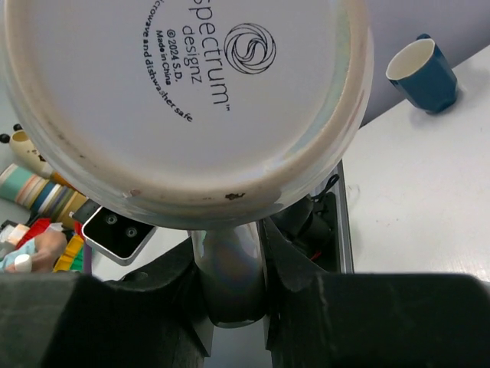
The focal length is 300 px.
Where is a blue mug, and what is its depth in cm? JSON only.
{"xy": [419, 70], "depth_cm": 46.6}
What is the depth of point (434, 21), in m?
0.544
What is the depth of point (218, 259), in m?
0.089
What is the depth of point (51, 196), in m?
2.168
